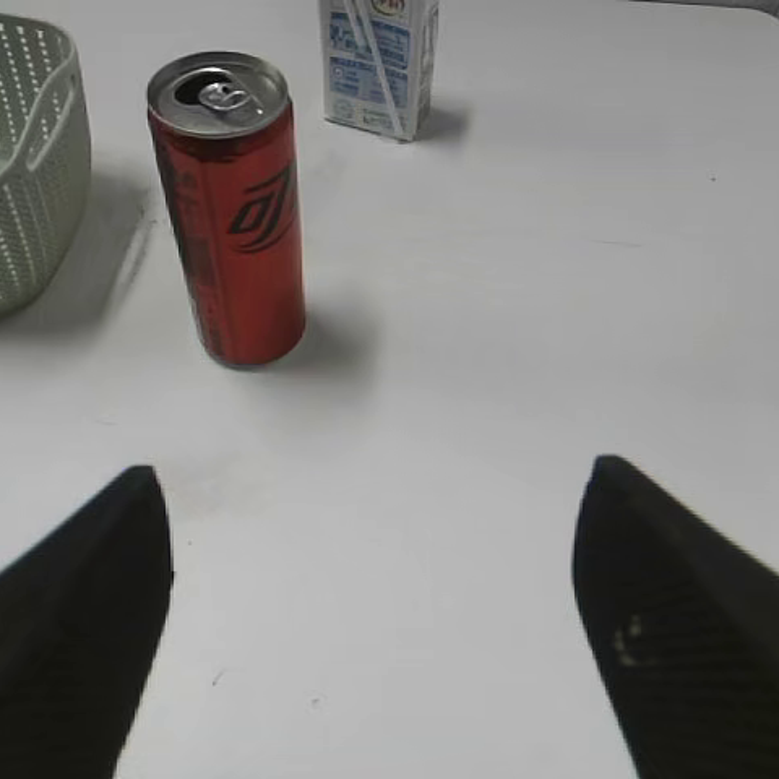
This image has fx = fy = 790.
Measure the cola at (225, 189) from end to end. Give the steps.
Real size ≈ 14.0 cm
Opposite edges: (215, 53), (240, 366)
Size in the image = √((240 - 215)² + (366 - 53)²) = 314 px
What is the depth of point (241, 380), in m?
0.376
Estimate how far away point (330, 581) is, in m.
0.311
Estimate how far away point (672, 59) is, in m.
0.541
